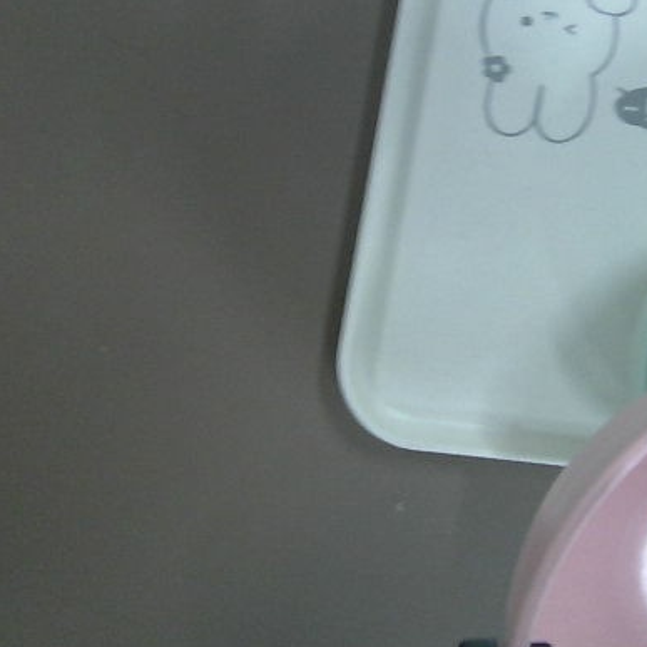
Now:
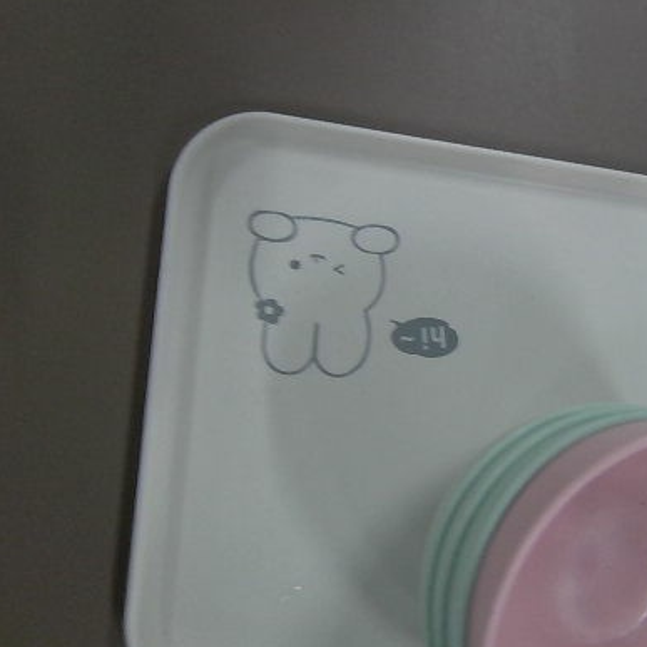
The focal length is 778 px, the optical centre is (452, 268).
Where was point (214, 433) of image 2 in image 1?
[435, 185]
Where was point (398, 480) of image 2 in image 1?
[608, 254]
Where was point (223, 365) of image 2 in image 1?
[447, 118]
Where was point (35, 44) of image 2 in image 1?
out of view
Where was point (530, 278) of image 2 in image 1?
out of view
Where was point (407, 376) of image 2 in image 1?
[628, 151]
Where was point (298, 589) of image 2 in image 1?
[502, 344]
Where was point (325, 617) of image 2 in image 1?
[524, 374]
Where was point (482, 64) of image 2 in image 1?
out of view
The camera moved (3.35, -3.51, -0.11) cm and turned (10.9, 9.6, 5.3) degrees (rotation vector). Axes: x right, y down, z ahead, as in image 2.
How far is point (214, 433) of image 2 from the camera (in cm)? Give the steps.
Match in image 1: (435, 185)
Lens distortion: small
Corrected for the turn = (435, 185) rotated by (-10.9, -9.6, -5.3) degrees = (302, 342)
Shift in y = 342 − 433 = -91 px
Pixels from centre = 342 − 268 = 74 px
Depth = (focal length × move down − pixels from centre × move ahead) / shift = (778 × (-3.51) − 74 × (-0.11)) / (-91) = (-2730.78 − (-8.14)) / (-91) = -2722.64 / (-91) = 29.9 cm
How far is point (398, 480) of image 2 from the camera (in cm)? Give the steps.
Match in image 1: (608, 254)
Lens distortion: small
Corrected for the turn = (608, 254) rotated by (-10.9, -9.6, -5.3) degrees = (481, 394)
Shift in y = 394 − 480 = -86 px
Pixels from centre = 394 − 268 = 126 px
Depth = (focal length × move down − pixels from centre × move ahead) / shift = (778 × (-3.51) − 126 × (-0.11)) / (-86) = (-2730.78 − (-13.86)) / (-86) = -2716.92 / (-86) = 31.6 cm
